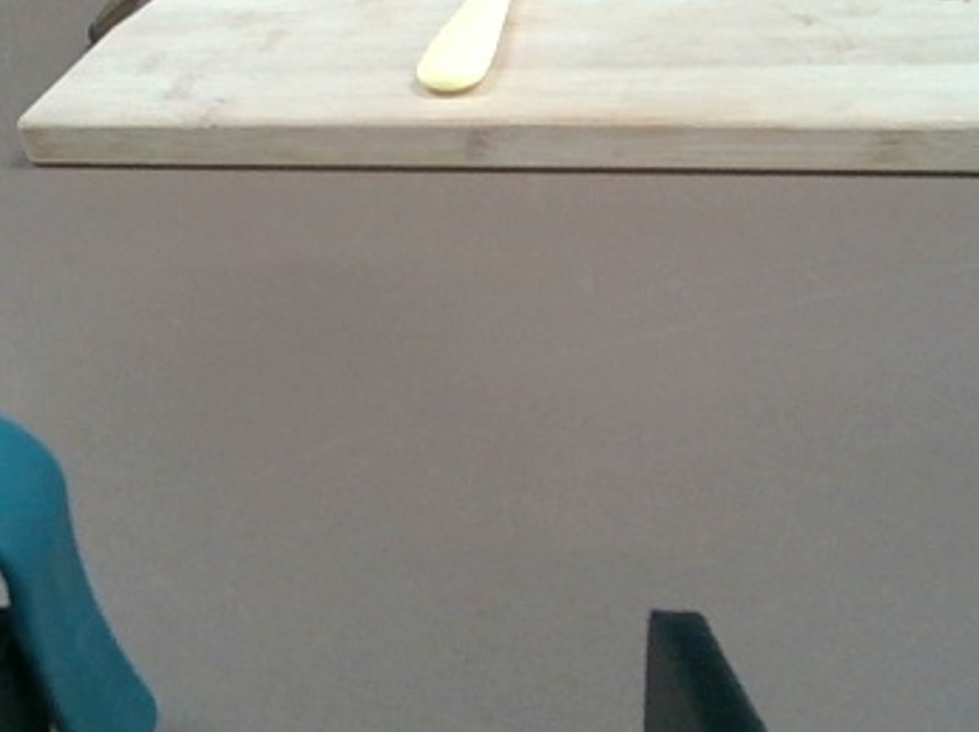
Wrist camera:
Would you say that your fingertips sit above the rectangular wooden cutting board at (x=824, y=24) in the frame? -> No.
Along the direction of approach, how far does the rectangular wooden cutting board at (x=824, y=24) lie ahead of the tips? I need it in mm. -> 207 mm ahead.
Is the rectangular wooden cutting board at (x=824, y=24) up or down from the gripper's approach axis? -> Go up.
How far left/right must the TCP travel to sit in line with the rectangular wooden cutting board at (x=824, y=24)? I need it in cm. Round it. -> 14 cm right, roughly.
